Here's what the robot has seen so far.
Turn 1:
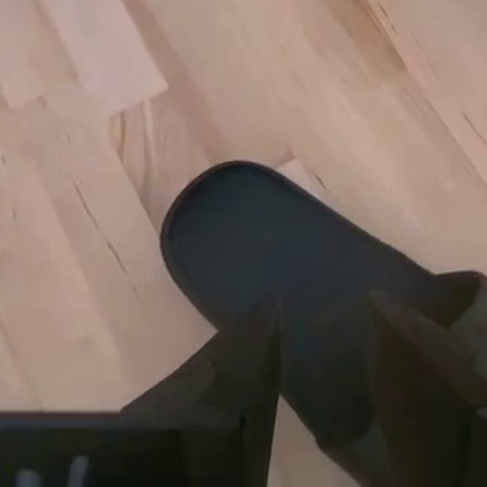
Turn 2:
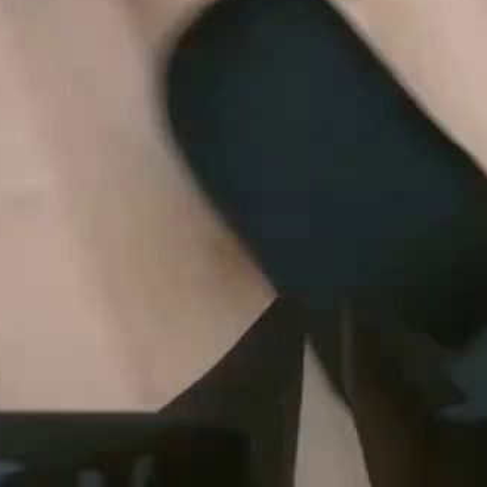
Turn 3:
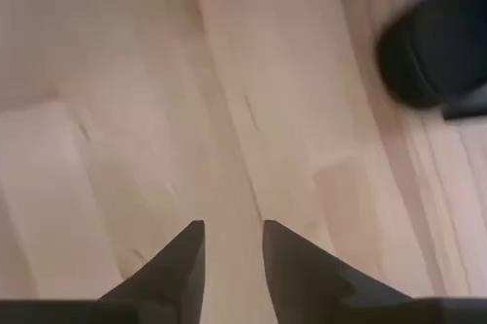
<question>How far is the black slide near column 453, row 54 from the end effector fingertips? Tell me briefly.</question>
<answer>0.227 m away.</answer>
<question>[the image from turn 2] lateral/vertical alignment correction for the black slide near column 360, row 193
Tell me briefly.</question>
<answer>You'd go 0.018 m right and 0.003 m up.</answer>
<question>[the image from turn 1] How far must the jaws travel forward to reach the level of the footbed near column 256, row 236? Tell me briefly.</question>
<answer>Approx. 0.135 m.</answer>
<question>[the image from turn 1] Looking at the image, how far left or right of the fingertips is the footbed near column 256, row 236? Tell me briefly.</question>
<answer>Best guess: 0.025 m left.</answer>
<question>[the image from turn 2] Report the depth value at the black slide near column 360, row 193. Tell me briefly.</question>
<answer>The camera is 0.180 m from the black slide near column 360, row 193.</answer>
